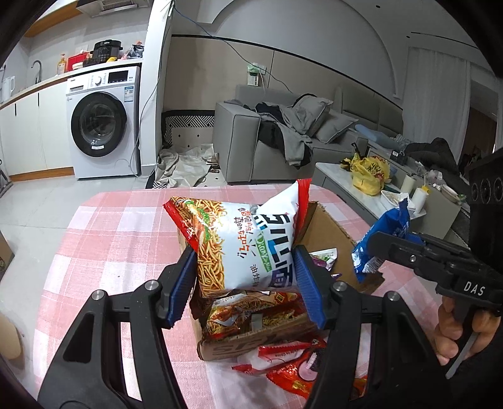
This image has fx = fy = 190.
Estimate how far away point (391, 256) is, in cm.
13.4
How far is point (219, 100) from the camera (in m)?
2.250
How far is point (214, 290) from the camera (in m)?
0.098
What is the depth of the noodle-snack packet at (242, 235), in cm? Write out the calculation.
Physical size: about 5.2 cm
Endpoints: (238, 203), (249, 289)
Size in pixels = sqrt((249 - 238)^2 + (289 - 203)^2) = 87 px
Distance from the camera = focal length * physical size / size in pixels = 190 * 5.2 / 87 = 11.4 cm
